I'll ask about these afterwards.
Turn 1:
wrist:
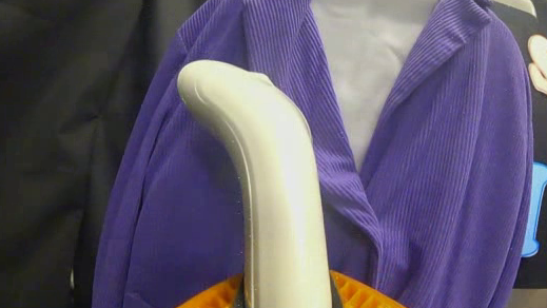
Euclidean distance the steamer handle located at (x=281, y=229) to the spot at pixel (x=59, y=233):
76.0 cm
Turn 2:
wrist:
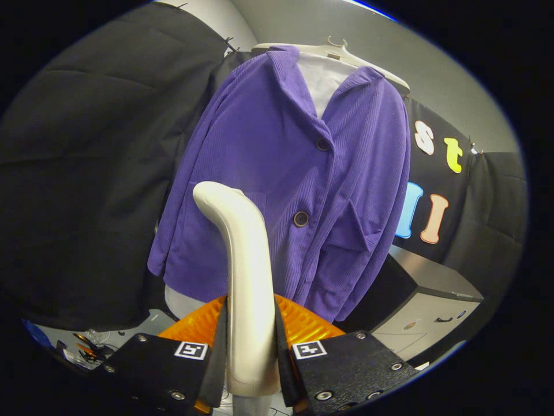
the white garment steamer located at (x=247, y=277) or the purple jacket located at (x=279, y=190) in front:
The white garment steamer
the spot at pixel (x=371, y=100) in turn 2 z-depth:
24.2 cm
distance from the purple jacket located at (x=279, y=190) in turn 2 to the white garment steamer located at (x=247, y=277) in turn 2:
17.8 cm
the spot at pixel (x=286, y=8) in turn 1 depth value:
25.2 cm
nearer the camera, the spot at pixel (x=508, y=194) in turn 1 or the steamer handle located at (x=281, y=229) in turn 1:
The steamer handle located at (x=281, y=229) in turn 1
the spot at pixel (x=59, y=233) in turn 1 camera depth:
66.7 cm
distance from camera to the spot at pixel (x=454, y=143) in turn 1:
24.9 cm
